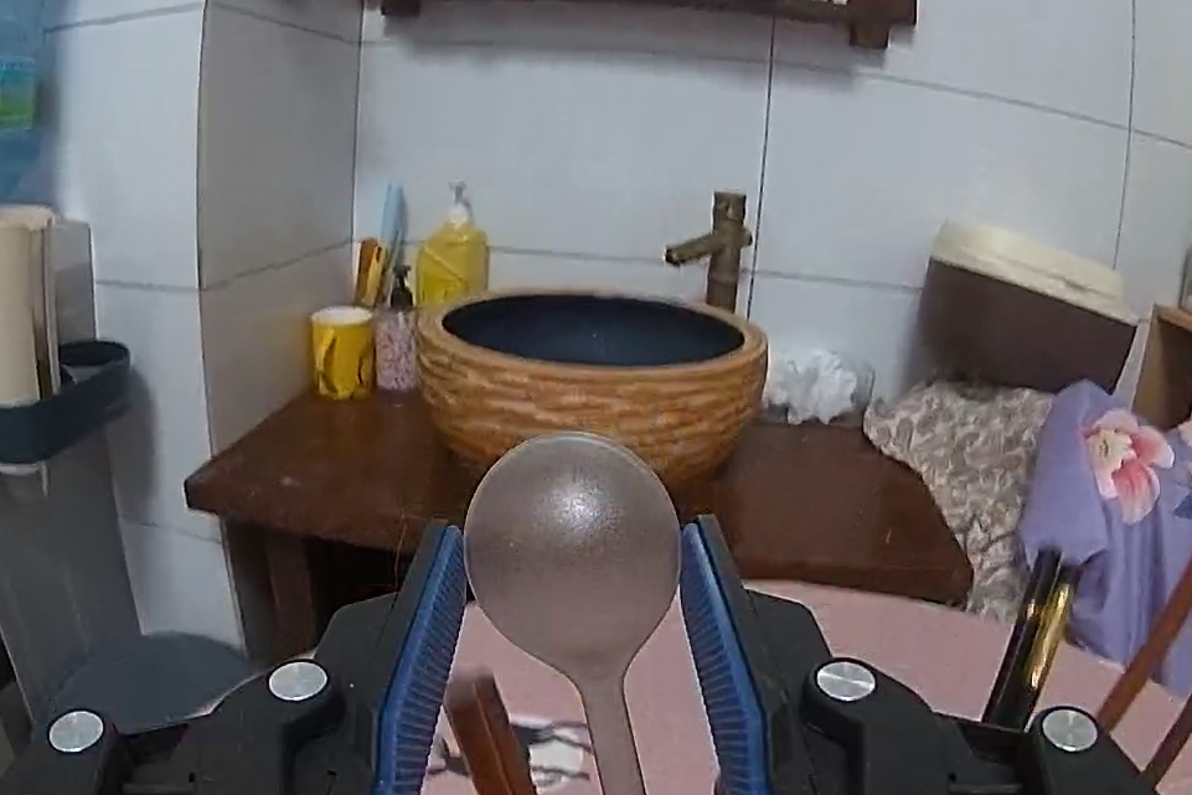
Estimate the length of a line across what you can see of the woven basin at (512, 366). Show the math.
Physical span ~ 34.0 cm
Edge pixels: (419, 368), (760, 403)
Apparent span = sqrt((760 - 419)**2 + (403 - 368)**2) = 343 px
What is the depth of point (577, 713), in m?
0.445
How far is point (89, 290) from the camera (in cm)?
73.7
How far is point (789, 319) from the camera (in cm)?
105.9
